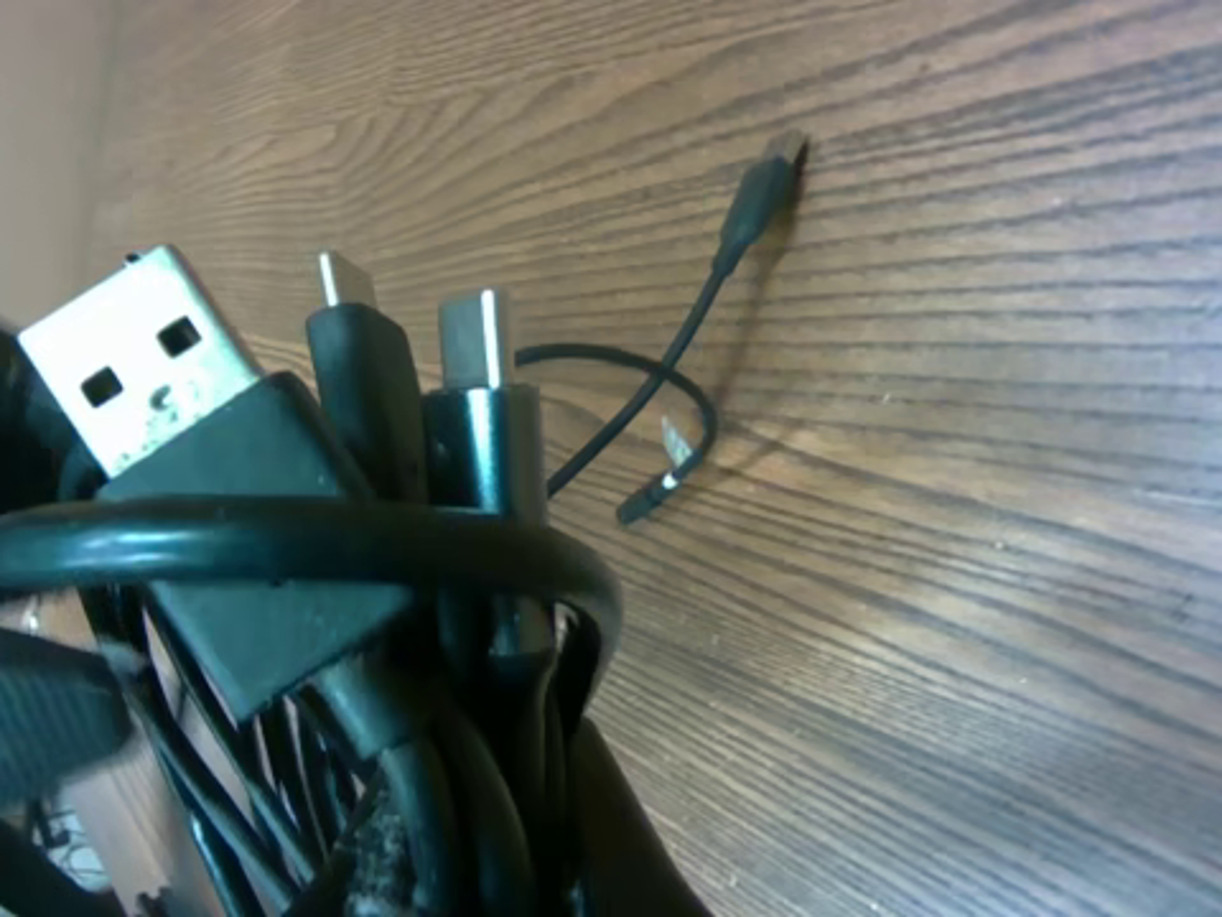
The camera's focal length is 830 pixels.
width across the silver USB-A plug at <136, 352>	0.7 inches
